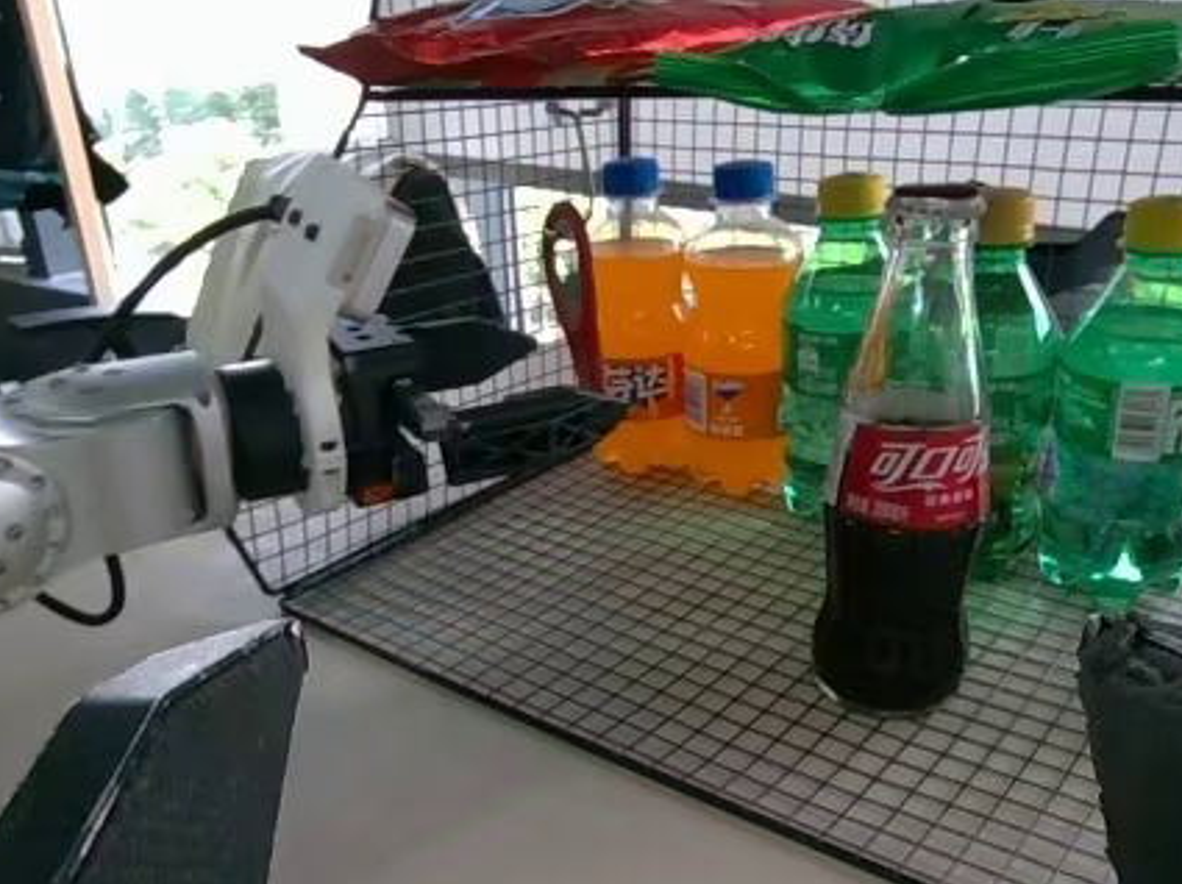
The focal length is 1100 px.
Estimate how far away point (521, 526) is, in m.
0.529
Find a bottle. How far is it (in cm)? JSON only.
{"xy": [910, 454], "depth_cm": 34.4}
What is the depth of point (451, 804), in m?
0.355
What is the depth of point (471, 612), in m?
0.460
